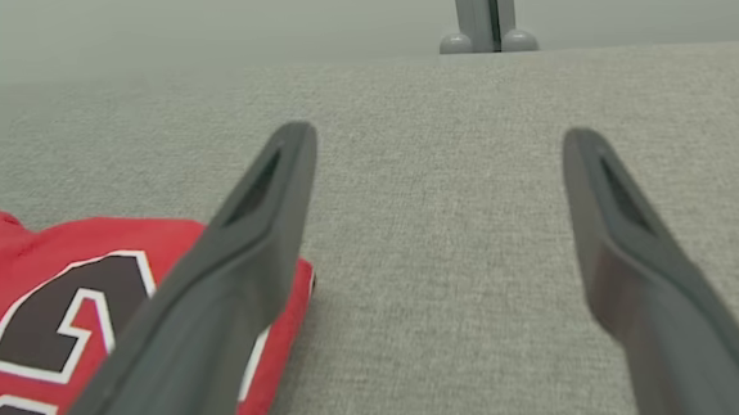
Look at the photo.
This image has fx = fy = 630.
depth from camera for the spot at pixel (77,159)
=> 14.4 inches
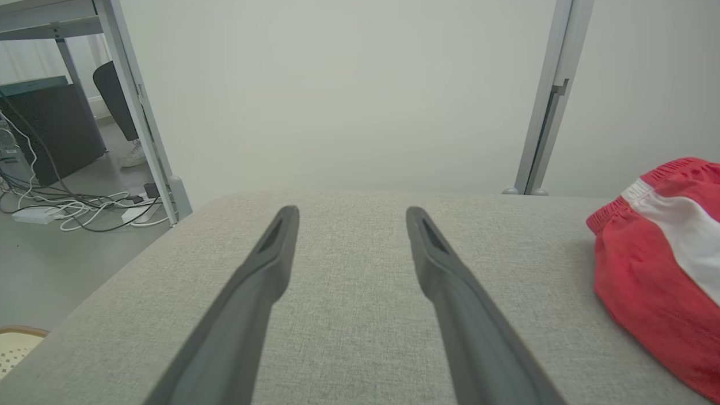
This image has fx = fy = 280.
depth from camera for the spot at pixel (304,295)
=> 10.2 inches
